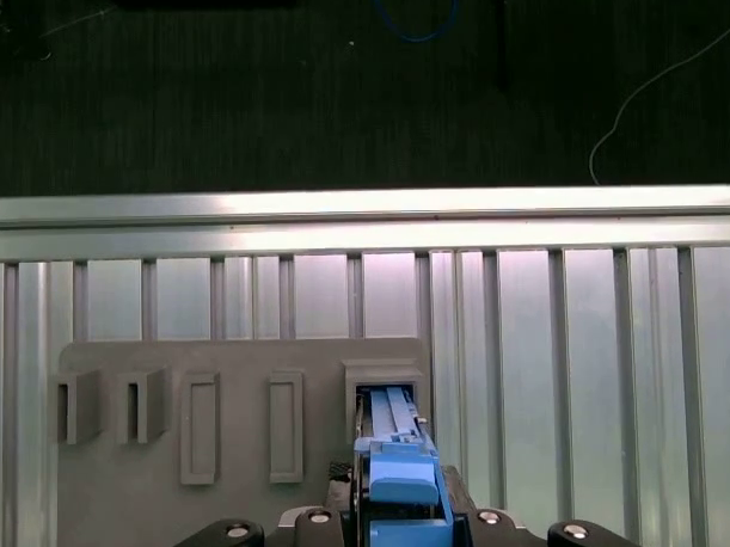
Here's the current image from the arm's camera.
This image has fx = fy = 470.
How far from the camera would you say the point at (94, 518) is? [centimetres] 25.8 centimetres.
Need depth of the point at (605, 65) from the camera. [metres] 1.160 metres.
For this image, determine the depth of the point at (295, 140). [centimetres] 112.0 centimetres.
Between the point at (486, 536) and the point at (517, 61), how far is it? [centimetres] 124.7 centimetres.
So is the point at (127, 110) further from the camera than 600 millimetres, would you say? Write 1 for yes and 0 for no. 1
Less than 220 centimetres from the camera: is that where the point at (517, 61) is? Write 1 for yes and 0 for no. 1
